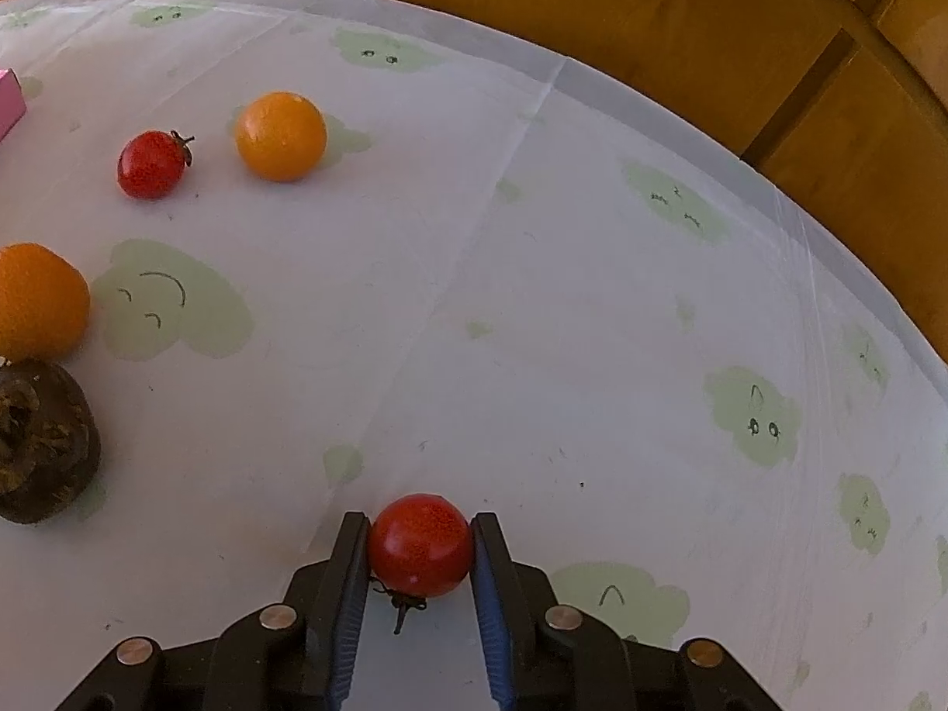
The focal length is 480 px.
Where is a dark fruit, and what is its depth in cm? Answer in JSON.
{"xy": [30, 440], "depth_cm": 9.3}
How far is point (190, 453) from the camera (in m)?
0.12
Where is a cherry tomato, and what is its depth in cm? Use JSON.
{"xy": [420, 545], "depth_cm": 10.4}
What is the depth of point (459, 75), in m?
0.22
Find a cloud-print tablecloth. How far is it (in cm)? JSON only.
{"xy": [507, 293], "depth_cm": 16.4}
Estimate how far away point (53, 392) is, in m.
0.10
